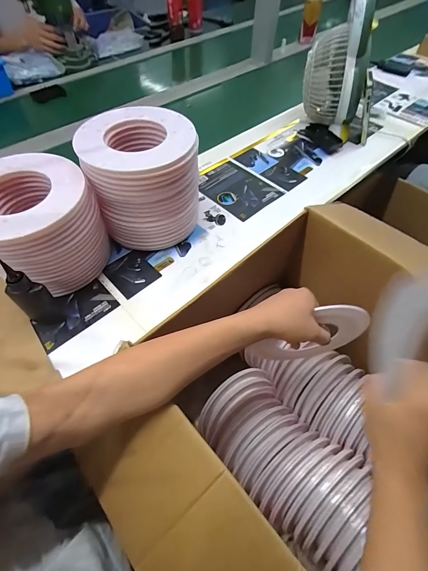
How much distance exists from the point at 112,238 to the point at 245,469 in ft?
1.692

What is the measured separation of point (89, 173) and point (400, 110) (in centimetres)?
90.0

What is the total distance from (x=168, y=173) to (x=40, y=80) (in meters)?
0.932

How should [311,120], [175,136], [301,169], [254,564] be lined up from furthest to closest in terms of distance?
[311,120] → [301,169] → [175,136] → [254,564]

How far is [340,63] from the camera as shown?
2.223 ft

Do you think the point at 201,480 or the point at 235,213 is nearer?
the point at 201,480

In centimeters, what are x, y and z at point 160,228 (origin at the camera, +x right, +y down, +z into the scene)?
(-10.1, -10.6, 55.2)

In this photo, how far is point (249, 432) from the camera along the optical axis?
22.39 inches

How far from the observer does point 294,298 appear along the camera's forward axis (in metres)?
0.418

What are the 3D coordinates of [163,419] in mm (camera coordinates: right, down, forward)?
(-68, 180, 387)

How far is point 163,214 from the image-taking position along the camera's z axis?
0.523 metres

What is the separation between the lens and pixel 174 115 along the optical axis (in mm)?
520

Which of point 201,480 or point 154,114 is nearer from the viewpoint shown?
point 201,480

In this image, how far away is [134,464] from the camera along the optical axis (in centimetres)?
40.1

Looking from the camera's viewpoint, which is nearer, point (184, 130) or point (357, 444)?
point (184, 130)

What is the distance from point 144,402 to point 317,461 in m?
0.371

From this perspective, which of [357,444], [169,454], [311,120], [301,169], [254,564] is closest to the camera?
[254,564]

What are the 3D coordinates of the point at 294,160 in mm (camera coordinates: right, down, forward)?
(201, -313, 755)

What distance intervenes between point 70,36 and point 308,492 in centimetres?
174.3

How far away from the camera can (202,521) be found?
1.131 ft

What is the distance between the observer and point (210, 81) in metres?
1.037

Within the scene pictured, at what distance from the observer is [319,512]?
495 millimetres

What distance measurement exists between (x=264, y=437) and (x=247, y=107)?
1133 millimetres
